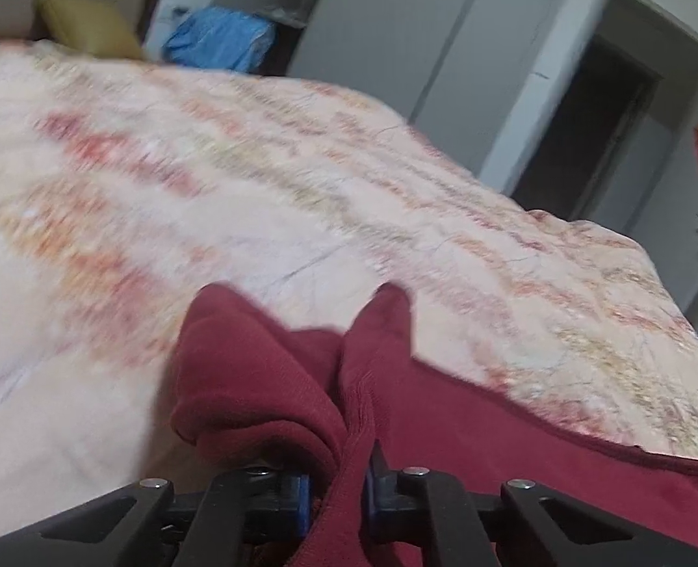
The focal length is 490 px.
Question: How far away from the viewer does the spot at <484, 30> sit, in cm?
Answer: Estimated at 248.0cm.

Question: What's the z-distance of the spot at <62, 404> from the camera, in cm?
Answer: I'd say 17.1cm.

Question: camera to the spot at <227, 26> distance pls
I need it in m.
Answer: About 2.316m from the camera.

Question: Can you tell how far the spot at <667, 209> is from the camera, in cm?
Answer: Its depth is about 229.4cm.

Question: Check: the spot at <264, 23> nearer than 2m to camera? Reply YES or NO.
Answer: NO.

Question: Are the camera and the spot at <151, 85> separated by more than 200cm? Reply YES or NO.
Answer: NO.

